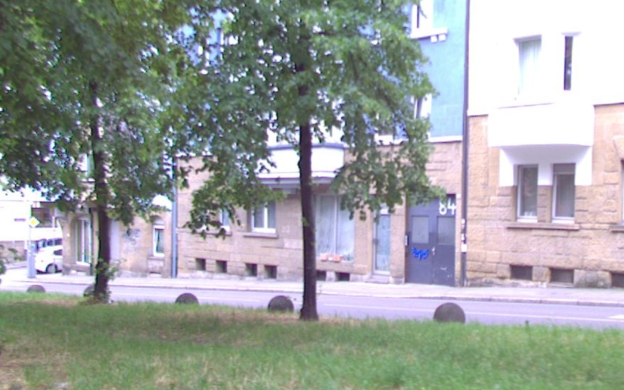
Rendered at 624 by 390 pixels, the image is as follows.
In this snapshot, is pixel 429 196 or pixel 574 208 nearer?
pixel 429 196

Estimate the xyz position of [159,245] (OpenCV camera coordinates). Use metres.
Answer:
(-6.85, 2.29, 36.06)

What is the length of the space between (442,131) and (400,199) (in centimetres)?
1307

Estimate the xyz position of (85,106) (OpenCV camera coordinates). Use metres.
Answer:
(-5.21, -1.98, 18.83)

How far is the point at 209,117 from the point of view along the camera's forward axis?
12.4 metres

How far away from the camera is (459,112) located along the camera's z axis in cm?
2236

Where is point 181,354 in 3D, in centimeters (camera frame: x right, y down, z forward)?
(-133, 161, 803)

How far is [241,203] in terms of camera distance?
13.1 m

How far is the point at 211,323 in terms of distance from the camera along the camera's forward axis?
11.5m

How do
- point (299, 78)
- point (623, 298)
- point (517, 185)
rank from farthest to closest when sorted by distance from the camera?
point (517, 185) > point (623, 298) > point (299, 78)

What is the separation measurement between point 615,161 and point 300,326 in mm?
11526

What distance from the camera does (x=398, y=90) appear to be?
35.4ft

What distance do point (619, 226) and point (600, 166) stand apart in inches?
63.8

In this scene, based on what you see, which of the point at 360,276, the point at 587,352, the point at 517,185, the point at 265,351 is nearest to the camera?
the point at 587,352

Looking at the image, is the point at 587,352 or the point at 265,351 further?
the point at 265,351

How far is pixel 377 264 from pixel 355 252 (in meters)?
0.93

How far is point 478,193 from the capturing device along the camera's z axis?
2169 centimetres

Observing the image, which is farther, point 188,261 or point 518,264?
point 188,261

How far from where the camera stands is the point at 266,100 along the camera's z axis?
1036 cm

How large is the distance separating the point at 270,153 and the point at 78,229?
34.1 metres

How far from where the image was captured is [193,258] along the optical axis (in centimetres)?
3299

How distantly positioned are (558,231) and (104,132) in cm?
1157

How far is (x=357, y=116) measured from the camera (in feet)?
29.4
